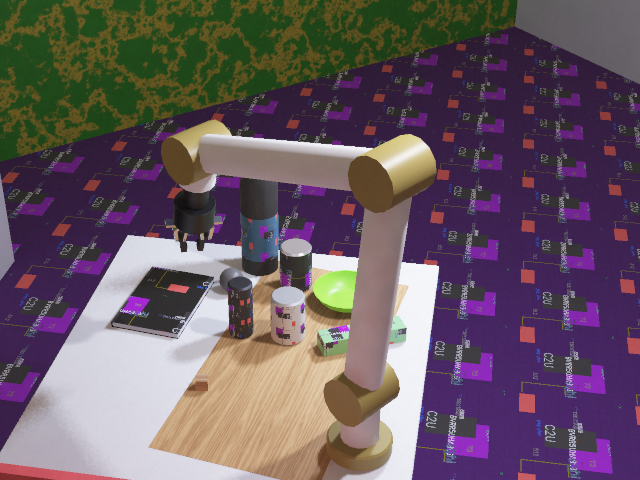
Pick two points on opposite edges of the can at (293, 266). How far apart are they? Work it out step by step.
Physical size ~ 7.1 cm
Endpoints: (280, 266), (311, 266)
Apparent size = 311 - 280 = 31 px
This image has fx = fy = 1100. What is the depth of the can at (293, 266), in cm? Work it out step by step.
Distance from the camera = focal length * physical size / apparent size = 1100 * 7.1 / 31 = 251.9 cm
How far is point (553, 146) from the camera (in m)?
5.08
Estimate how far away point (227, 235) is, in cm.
439.2
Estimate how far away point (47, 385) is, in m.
2.26
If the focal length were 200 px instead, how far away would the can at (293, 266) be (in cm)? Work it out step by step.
Distance from the camera = focal length * physical size / apparent size = 200 * 7.1 / 31 = 45.8 cm
